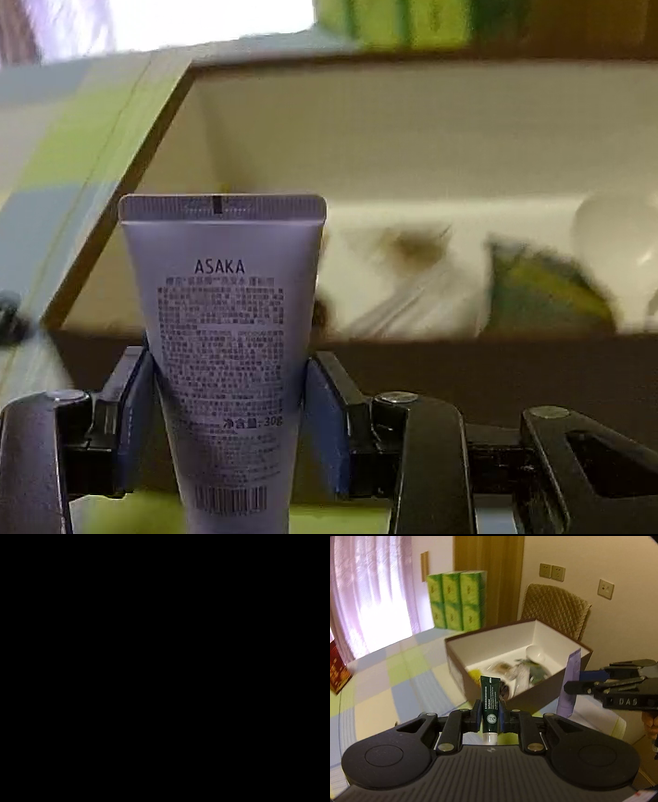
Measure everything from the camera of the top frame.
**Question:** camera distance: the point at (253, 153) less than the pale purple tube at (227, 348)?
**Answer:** No.

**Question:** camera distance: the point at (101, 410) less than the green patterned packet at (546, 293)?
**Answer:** Yes.

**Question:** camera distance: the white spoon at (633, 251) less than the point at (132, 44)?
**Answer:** Yes.

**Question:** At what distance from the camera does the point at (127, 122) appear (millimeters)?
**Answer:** 624

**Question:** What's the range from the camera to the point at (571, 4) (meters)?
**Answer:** 0.771

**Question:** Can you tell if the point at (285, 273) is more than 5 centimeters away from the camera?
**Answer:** Yes.

